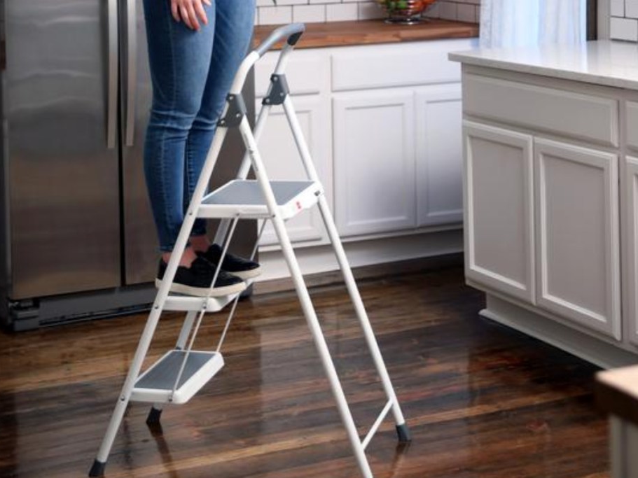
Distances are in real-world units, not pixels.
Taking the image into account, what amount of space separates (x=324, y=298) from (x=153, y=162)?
250cm

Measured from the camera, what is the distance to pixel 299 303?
6436 mm

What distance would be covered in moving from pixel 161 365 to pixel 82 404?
70 cm

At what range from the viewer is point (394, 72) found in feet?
22.3

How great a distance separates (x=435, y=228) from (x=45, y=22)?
6.57ft

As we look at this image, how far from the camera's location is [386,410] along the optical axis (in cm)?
425

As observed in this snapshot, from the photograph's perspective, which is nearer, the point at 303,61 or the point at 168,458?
the point at 168,458

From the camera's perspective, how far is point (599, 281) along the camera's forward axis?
16.5 feet

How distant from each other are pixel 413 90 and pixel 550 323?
1.56 m

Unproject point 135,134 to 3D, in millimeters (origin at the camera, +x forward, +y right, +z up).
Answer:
(6011, -586, 333)

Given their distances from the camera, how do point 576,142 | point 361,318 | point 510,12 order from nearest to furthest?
1. point 361,318
2. point 576,142
3. point 510,12

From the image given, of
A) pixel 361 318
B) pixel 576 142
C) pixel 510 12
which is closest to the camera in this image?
pixel 361 318

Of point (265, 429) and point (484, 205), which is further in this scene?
point (484, 205)

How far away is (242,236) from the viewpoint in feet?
21.1

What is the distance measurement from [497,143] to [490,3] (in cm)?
104

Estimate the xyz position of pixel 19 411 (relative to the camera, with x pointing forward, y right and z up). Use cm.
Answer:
(484, -77, -44)

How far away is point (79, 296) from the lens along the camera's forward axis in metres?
6.10

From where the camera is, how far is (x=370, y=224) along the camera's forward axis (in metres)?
6.91

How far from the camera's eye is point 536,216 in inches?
211

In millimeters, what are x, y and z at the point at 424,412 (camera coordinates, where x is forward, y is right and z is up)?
(4717, 265, -436)

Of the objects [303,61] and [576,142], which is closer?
[576,142]

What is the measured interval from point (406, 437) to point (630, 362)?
0.94 meters

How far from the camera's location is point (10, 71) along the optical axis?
5.68 m
